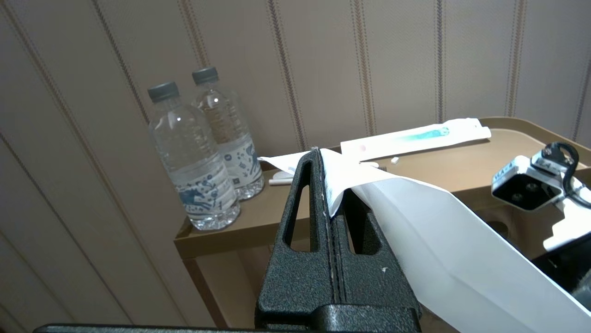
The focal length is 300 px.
So which is further, pixel <173, 175> or pixel <187, 64>?
Pixel <187, 64> is further.

How far back from the lens is pixel <314, 119>?
I'd estimate 51.0 cm.

Measure pixel <116, 75> to pixel <173, 175>, straight line.
Looks like 23.5 cm.

Is pixel <493, 44> nearer than 100 cm to the camera or not?
yes

